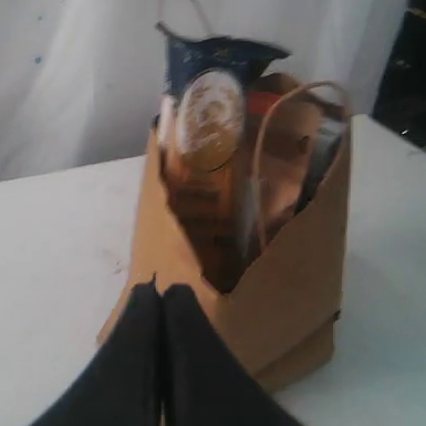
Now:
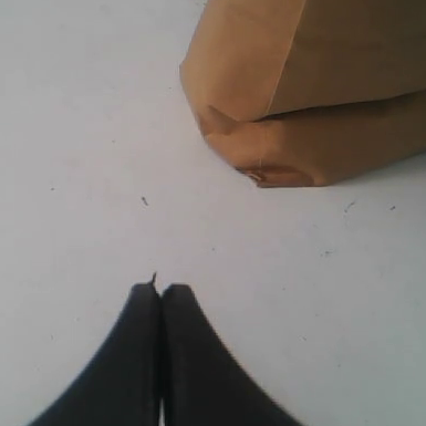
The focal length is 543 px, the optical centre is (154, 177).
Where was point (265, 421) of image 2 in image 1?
on the gripper
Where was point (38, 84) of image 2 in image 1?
out of view
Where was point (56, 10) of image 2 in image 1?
[4, 284]
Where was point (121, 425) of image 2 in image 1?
on the gripper
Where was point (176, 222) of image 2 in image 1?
out of view
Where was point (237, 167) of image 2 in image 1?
out of view
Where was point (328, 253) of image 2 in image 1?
out of view
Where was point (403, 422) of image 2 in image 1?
out of view
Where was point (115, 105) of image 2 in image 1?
[57, 377]
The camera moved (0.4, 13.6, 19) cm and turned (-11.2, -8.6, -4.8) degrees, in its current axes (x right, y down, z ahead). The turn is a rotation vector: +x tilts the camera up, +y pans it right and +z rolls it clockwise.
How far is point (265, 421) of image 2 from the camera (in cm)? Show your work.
In image 1: it moves with the camera, so can't triangulate
Estimated depth ≈ 6.9 cm
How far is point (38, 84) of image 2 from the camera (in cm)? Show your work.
In image 1: out of view, so can't triangulate
Estimated depth ≈ 41.1 cm
